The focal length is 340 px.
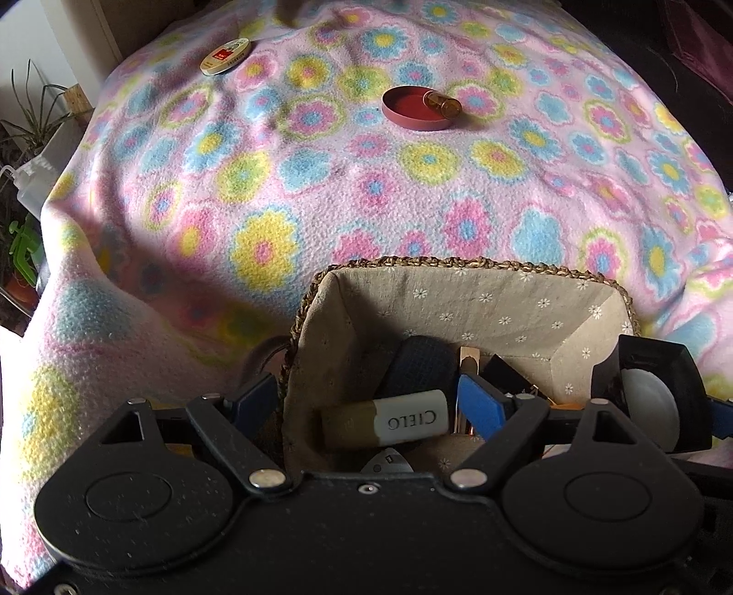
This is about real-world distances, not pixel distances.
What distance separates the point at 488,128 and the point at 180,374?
337 mm

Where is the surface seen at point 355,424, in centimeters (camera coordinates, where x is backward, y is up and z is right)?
(-20.0, -7.8, -0.9)

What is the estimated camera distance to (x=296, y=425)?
17.6cm

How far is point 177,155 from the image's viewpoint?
0.28 m

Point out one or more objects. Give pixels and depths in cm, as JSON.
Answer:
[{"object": "amber vial", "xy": [445, 104], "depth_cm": 29.3}, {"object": "round tin", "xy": [225, 56], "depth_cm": 32.6}, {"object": "flowered blanket", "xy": [321, 192], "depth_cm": 24.3}, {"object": "red lid", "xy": [415, 110], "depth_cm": 30.1}, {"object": "CIELO tube", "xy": [387, 424], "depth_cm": 20.0}, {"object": "basket", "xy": [481, 268], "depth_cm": 21.1}]

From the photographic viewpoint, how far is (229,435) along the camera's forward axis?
75 mm

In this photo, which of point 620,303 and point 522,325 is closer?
point 620,303

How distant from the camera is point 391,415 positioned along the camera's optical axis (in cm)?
20.1

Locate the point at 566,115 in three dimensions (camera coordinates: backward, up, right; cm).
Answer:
(-31.8, 21.9, 23.5)

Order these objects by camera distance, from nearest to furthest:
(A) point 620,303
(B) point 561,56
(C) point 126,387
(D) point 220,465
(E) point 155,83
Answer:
(D) point 220,465 < (C) point 126,387 < (A) point 620,303 < (E) point 155,83 < (B) point 561,56

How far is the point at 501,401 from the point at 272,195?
8.66 inches

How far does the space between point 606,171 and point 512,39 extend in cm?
27.2

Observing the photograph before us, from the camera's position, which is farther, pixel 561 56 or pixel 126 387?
pixel 561 56

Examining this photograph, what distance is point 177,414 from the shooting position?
8.6cm

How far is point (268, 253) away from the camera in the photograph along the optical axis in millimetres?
238

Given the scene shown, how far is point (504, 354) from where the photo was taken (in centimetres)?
27.0

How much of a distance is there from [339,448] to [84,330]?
163 millimetres

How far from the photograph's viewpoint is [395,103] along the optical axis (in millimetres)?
304
